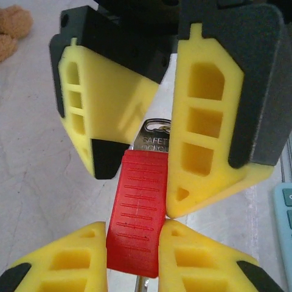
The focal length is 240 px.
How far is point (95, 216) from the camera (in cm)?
24.3
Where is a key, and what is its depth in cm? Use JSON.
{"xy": [156, 137], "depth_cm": 10.7}
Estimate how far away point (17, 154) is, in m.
0.288
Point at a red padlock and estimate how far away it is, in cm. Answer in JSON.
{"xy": [137, 200], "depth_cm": 8.8}
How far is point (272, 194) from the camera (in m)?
0.242
